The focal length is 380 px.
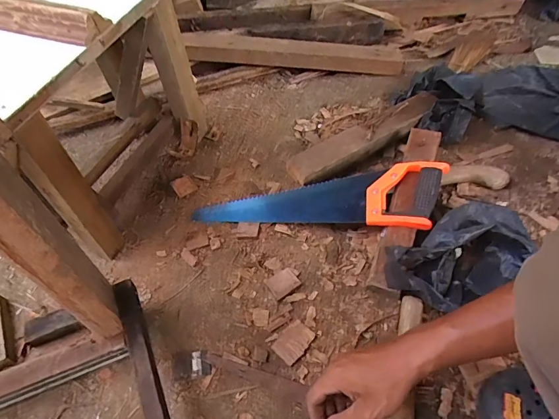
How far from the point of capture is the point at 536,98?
0.797 m

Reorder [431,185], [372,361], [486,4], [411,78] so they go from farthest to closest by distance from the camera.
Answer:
[486,4], [411,78], [431,185], [372,361]

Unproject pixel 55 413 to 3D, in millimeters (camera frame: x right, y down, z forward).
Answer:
(-301, 274, 514)

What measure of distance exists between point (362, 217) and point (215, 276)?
0.259 metres

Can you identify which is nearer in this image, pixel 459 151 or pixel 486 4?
pixel 459 151

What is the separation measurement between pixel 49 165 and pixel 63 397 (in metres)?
0.318

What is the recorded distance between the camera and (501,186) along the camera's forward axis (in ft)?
2.275

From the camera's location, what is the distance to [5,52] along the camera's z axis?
1.556ft

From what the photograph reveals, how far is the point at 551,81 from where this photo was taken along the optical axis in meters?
0.829

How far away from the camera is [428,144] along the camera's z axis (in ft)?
2.196

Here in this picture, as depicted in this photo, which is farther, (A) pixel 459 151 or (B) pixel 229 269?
(A) pixel 459 151

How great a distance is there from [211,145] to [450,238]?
1.586 ft

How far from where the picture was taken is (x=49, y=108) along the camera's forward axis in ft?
2.666

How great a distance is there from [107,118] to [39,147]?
0.410 meters

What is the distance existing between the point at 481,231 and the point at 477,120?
0.326 m

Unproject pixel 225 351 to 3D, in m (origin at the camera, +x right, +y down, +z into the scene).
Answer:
(-0.078, 0.205, 0.552)

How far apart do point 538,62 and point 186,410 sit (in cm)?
100.9

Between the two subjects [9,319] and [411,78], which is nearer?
[9,319]

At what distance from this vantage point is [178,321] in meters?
0.582

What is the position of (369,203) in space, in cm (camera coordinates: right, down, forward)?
(14.9, -1.0, 63.6)

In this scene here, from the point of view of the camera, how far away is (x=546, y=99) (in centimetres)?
79.3

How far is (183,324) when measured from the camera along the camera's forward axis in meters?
0.579

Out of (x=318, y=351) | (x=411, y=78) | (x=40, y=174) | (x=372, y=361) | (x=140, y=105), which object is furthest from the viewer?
(x=411, y=78)
